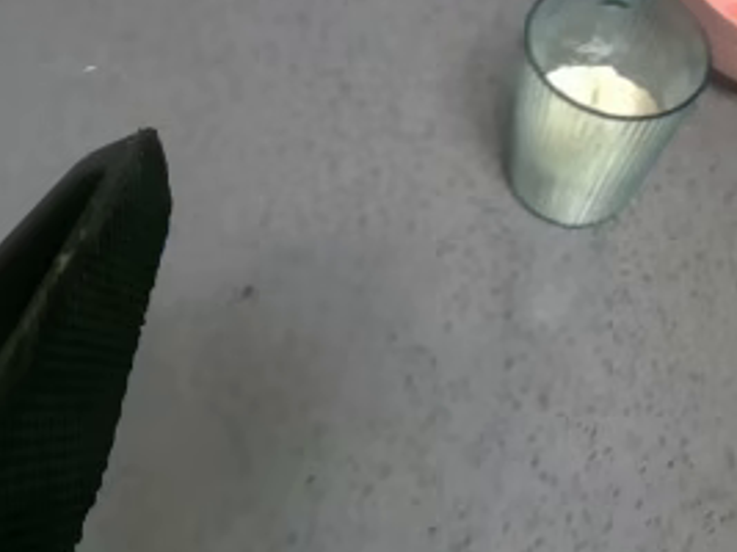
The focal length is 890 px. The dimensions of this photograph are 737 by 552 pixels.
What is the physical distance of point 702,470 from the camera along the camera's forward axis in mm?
408

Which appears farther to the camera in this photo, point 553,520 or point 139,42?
point 139,42

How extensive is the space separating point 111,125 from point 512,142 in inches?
8.59

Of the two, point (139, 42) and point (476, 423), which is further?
point (139, 42)

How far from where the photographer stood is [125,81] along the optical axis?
503mm

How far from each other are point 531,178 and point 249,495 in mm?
200

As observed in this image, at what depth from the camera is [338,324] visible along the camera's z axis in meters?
0.44

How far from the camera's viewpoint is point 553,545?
1.294ft

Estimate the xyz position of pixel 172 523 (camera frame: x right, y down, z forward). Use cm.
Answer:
(-8.4, 10.6, 39.9)

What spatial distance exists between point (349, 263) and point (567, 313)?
0.367 ft

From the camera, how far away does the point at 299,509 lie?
0.40m

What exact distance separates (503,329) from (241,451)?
136 millimetres

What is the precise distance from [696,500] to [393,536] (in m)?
0.14

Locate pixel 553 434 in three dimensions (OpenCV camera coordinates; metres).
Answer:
(0.086, 0.073, 0.415)

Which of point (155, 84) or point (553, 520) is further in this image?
point (155, 84)

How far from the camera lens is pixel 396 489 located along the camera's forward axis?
1.328 ft

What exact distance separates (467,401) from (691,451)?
0.11m

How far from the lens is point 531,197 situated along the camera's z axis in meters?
0.45

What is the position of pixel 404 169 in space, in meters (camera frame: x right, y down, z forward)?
(0.020, -0.058, 0.478)

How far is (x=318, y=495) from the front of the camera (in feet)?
1.32

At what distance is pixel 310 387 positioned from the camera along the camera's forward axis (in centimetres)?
42.6
